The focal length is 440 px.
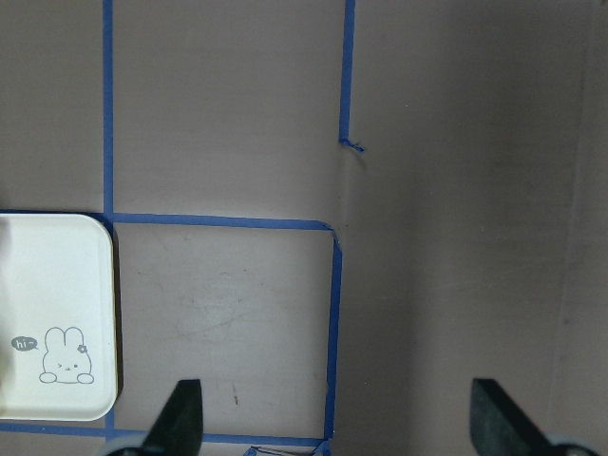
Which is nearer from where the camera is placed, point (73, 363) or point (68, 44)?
point (68, 44)

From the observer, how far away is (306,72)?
44.1 centimetres

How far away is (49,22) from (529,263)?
0.547 m

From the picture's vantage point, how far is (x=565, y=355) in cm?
47.0

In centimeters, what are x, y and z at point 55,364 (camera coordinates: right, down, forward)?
(-27.2, 14.6, 47.7)

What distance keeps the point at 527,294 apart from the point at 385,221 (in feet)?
0.557

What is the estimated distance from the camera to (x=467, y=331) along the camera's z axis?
0.468 metres

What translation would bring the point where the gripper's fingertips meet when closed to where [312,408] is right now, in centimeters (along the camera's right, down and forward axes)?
(-0.6, 13.8, 32.1)

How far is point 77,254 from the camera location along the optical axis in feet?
1.519

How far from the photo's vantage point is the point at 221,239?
46.1 centimetres

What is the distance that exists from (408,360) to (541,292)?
0.515 ft

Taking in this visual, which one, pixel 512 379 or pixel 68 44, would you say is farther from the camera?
pixel 512 379

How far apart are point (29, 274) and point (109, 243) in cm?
9.7

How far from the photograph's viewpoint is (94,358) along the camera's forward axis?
475 millimetres

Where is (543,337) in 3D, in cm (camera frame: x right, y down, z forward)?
(25.3, 11.5, 46.8)

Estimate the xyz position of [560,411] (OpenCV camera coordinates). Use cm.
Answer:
(27.6, 19.8, 47.7)

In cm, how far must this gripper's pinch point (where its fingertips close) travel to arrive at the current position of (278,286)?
30.9

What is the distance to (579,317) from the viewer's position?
0.465m

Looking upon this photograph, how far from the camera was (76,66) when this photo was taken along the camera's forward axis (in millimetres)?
444

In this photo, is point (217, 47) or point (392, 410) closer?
point (217, 47)

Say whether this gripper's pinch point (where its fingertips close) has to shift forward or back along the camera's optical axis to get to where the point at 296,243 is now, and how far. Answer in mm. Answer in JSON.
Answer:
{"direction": "forward", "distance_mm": 300}

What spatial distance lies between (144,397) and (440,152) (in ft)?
1.345

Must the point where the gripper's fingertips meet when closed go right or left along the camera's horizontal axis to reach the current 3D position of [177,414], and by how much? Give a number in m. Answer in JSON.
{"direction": "left", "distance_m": 0.048}

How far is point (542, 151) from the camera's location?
0.447m

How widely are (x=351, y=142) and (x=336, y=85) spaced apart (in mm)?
59
